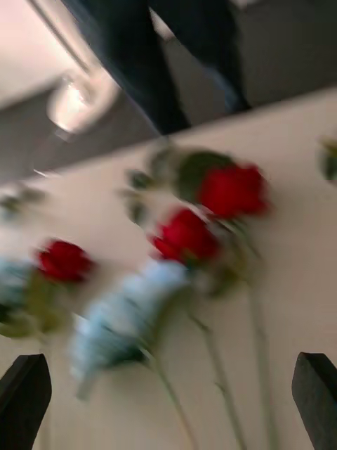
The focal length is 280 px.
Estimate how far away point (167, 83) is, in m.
0.847
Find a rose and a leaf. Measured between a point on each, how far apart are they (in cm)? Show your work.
Rose: at (184, 236), depth ≈ 32.8 cm
Leaf: at (191, 174), depth ≈ 40.7 cm
Gap in the image plane ≈ 9.0 cm
Depth gap = 40.7 - 32.8 = 7.9 cm
Total distance = √(gap in the image plane² + depth gap²) = √(9.0² + 7.9²) = 12.0 cm
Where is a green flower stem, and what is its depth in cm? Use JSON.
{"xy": [222, 383], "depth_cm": 31.5}
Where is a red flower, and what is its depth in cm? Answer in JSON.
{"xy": [57, 260], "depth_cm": 40.2}
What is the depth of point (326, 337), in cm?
29.0
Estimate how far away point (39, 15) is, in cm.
162.8
